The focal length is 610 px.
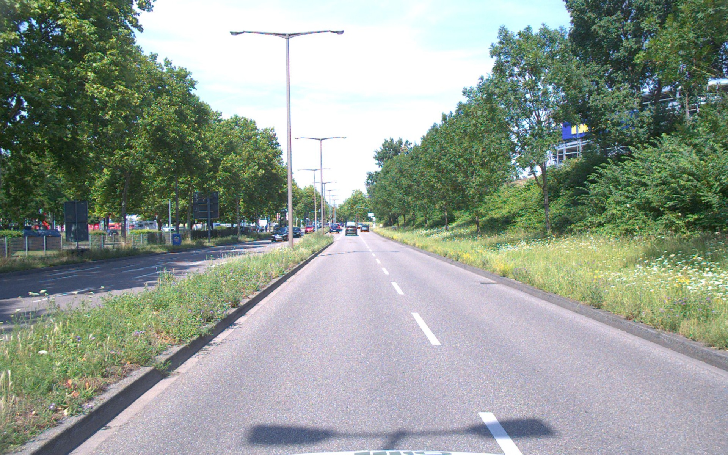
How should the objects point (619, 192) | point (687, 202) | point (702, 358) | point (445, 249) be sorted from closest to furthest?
point (702, 358) → point (687, 202) → point (619, 192) → point (445, 249)

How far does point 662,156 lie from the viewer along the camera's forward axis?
22832mm

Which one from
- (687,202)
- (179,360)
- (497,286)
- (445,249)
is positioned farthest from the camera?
(445,249)

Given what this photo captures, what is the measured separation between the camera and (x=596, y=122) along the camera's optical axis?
94.7 feet

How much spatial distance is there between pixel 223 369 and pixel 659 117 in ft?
90.4

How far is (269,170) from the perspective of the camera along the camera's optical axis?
259ft

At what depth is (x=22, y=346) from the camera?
607 centimetres

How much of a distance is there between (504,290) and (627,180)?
16.3m

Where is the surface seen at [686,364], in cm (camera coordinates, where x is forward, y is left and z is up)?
(686, -355, -150)

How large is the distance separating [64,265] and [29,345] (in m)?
23.9

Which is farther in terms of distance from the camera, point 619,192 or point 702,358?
point 619,192

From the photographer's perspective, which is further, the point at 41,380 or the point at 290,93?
the point at 290,93

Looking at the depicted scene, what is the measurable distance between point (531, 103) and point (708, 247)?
10.6 metres

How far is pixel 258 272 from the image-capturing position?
15.3m

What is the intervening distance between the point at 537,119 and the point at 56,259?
22181 millimetres

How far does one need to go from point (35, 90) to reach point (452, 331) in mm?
19353

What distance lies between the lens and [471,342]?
8109 millimetres

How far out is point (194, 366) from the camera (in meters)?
6.65

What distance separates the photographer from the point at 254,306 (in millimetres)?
11440

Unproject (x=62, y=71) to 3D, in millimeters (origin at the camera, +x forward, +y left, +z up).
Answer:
(23837, 11955, 5649)

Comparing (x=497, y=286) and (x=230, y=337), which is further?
(x=497, y=286)

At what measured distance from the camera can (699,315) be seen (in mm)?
8193

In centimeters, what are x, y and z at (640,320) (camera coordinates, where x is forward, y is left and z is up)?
(907, -401, -136)
